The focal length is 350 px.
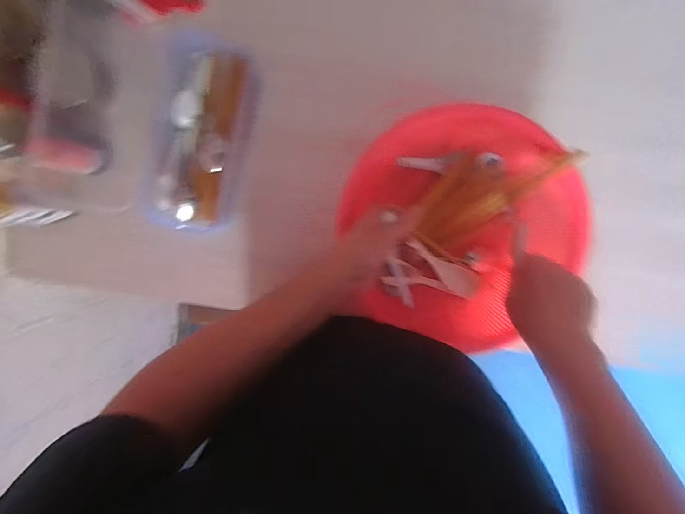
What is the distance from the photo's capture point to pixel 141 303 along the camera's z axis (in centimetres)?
94.5

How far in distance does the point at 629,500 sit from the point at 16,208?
766 millimetres

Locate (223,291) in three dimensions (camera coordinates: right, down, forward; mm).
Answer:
(-204, 60, 604)

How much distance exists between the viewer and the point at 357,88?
2.169ft

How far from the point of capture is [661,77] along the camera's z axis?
0.575 m

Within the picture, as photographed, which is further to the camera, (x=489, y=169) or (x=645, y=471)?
(x=489, y=169)

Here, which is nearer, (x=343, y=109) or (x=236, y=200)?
(x=236, y=200)

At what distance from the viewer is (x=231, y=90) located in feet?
1.729

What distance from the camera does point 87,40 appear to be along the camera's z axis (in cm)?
48.8

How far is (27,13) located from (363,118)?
1.698 feet

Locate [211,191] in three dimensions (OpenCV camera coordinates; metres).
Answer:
(-0.209, -0.105, 0.559)

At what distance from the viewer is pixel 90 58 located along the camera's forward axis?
1.641 feet

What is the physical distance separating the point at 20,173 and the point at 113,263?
16.57 inches

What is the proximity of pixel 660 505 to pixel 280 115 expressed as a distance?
0.689 meters

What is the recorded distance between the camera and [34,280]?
646 mm

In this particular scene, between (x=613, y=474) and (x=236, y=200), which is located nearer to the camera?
(x=613, y=474)

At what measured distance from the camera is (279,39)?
1.955 ft

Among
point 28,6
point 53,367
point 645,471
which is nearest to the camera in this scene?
point 645,471

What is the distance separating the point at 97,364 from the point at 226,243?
546 millimetres

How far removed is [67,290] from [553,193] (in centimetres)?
90.4

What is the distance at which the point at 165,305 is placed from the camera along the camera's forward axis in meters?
1.023

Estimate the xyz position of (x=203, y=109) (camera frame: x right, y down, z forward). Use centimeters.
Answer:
(-21.4, -22.7, 53.9)

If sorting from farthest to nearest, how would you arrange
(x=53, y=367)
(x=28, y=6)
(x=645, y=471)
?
(x=53, y=367)
(x=28, y=6)
(x=645, y=471)
